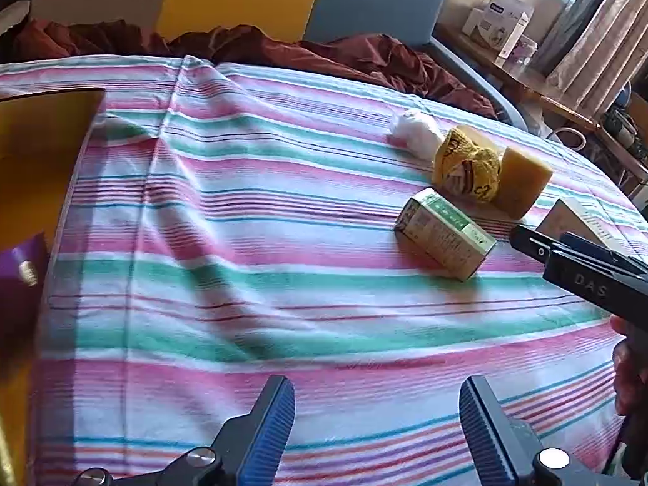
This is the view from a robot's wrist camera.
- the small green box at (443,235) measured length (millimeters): 72
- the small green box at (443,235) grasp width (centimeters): 4.3
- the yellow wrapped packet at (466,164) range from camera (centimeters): 34.7
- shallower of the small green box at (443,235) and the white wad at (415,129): small green box
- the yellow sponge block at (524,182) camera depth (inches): 14.6
